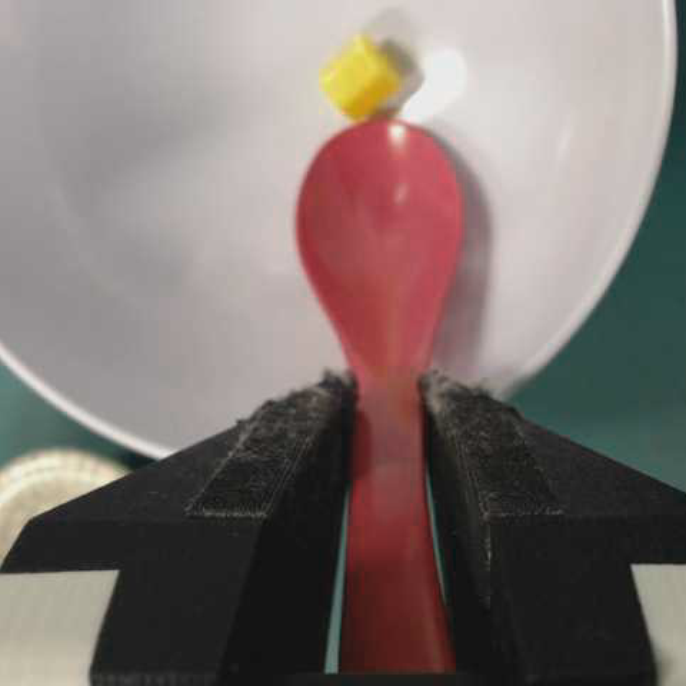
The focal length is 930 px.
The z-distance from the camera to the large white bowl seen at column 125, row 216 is 22 cm.
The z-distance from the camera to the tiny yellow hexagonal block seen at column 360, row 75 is 21 cm.
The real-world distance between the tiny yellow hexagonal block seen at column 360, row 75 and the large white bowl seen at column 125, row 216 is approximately 6 cm.
